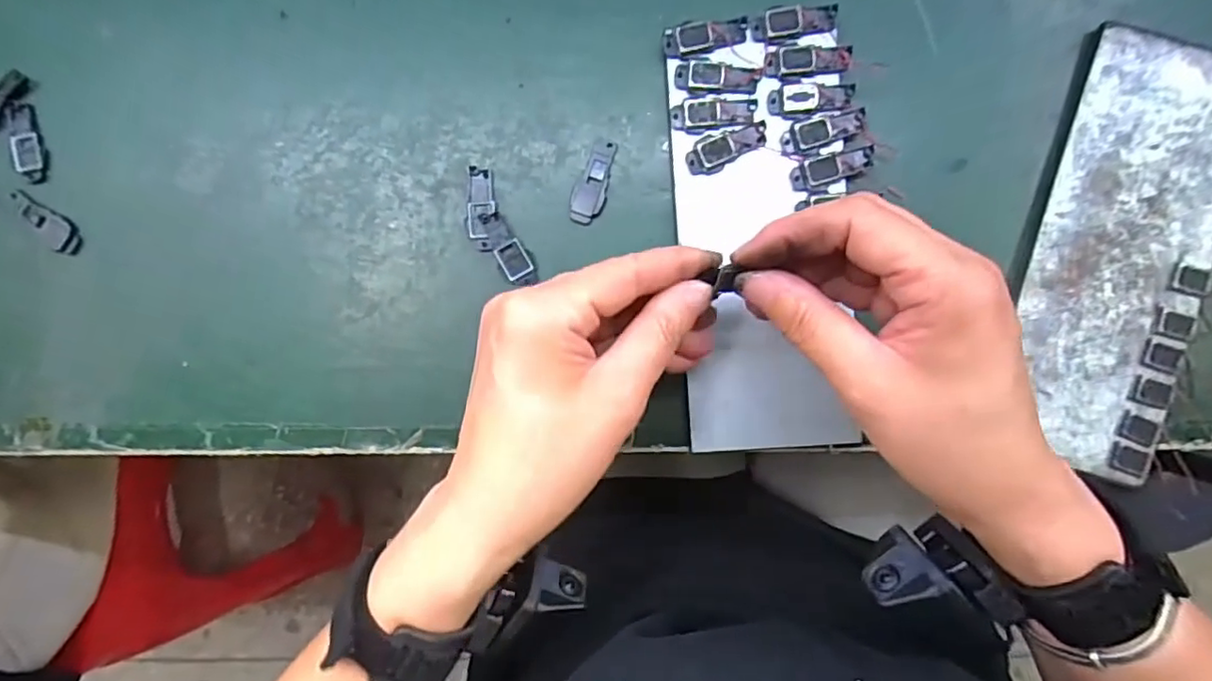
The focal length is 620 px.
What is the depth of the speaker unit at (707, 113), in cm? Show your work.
Edge pixels: (669, 117), (755, 111)
Actual size ≈ 4.1 cm
Size in the image = √((755 - 669)² + (117 - 111)²) = 86 px
Distance from the camera = focal length · actual size / size in the image = 620 · 4.1 / 86 = 29.6 cm
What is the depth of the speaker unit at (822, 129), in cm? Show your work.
Edge pixels: (780, 145), (865, 119)
Actual size ≈ 4.1 cm
Size in the image = √((865 - 780)² + (145 - 119)²) = 89 px
Distance from the camera = focal length · actual size / size in the image = 620 · 4.1 / 89 = 28.6 cm
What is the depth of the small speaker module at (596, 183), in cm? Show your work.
Edge pixels: (603, 142), (582, 225)
Actual size ≈ 4.1 cm
Size in the image = √((603 - 582)² + (225 - 142)²) = 86 px
Distance from the camera = focal length · actual size / size in the image = 620 · 4.1 / 86 = 29.6 cm
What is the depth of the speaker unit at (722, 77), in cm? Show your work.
Edge pixels: (673, 75), (760, 78)
Actual size ≈ 4.1 cm
Size in the image = √((760 - 673)² + (78 - 75)²) = 87 px
Distance from the camera = focal length · actual size / size in the image = 620 · 4.1 / 87 = 29.2 cm
